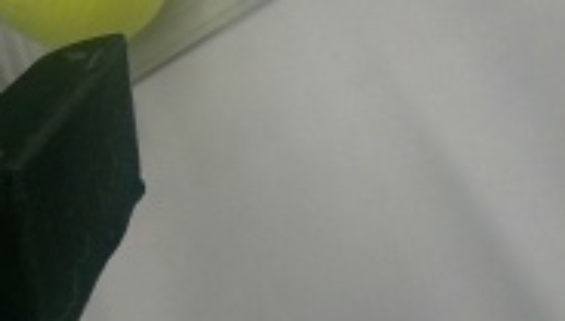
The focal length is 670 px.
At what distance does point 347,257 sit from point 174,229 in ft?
0.20

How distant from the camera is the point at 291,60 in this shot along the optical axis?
9.20 inches

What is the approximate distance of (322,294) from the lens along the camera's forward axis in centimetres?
20.5

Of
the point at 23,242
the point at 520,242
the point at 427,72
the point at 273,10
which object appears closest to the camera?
the point at 23,242

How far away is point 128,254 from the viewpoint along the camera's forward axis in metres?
0.23

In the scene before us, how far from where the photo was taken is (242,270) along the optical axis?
0.709ft

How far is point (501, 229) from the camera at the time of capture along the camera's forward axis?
193 millimetres

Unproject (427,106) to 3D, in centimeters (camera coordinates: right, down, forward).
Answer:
(4.7, -1.7, 21.2)

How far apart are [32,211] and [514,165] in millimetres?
156

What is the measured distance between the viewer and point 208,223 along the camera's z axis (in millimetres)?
225

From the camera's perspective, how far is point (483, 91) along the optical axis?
0.680ft

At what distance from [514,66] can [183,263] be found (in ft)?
0.40

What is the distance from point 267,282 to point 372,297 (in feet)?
0.11

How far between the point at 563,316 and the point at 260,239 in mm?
91

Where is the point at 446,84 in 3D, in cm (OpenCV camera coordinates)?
(5.3, -2.4, 21.2)

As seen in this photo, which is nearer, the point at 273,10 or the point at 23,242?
the point at 23,242

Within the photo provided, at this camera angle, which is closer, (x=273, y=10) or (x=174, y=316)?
(x=174, y=316)

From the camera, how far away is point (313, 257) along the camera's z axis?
210 millimetres

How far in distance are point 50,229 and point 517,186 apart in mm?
151

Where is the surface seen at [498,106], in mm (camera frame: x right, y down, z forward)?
(67, -17, 204)

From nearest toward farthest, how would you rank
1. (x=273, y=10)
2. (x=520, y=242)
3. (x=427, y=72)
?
(x=520, y=242), (x=427, y=72), (x=273, y=10)

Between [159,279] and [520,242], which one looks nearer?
[520,242]

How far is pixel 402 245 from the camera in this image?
0.20 meters
